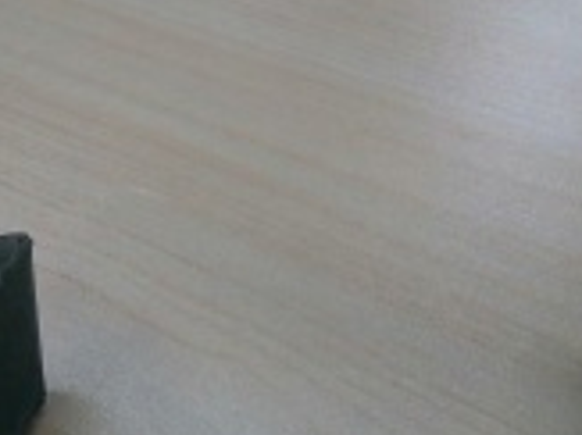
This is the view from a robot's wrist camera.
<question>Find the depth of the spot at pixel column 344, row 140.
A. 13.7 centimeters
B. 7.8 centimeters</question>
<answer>A.</answer>
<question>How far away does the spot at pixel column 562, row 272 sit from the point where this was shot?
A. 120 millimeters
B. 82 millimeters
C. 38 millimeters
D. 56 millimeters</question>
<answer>A.</answer>
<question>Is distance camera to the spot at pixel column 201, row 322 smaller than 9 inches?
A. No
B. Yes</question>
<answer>B.</answer>
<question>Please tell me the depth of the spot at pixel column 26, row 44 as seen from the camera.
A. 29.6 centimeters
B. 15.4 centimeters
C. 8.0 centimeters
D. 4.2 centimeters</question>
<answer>B.</answer>
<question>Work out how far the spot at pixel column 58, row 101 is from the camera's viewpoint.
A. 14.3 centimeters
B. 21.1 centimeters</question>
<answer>A.</answer>
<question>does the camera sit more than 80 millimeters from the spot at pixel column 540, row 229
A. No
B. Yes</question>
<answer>B.</answer>
